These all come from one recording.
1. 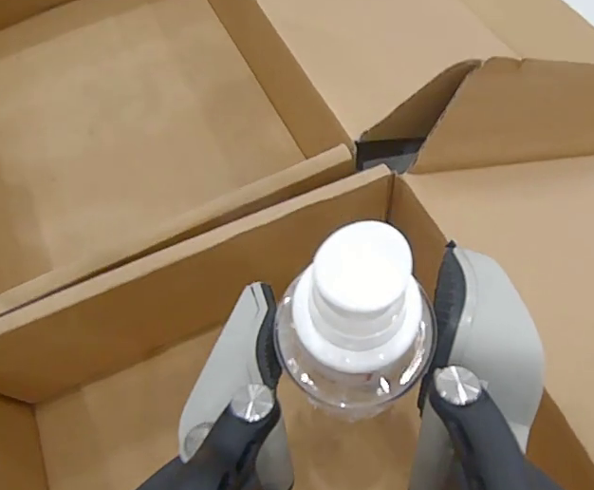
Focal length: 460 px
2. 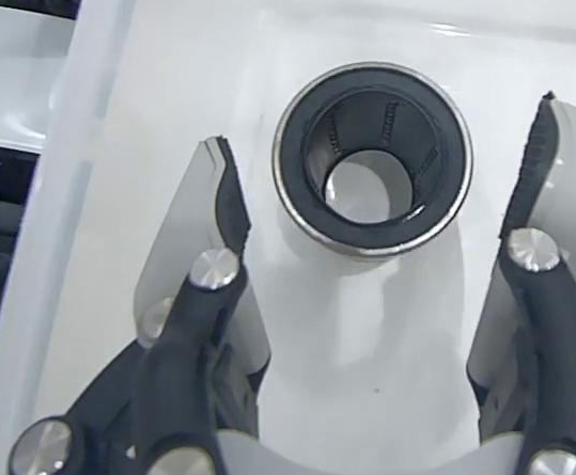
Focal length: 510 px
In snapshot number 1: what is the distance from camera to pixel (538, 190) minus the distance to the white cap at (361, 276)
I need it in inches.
~5 in

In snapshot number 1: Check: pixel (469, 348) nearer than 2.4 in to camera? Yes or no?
no

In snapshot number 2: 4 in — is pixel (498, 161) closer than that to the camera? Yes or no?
no

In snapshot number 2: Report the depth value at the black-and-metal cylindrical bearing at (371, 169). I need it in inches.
~8 in

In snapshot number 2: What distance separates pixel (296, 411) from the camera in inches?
~8 in

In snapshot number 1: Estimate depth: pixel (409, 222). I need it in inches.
~8 in

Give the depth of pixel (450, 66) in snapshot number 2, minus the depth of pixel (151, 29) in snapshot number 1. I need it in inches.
-8 in

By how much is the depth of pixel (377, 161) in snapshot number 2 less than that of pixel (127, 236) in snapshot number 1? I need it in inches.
4 in

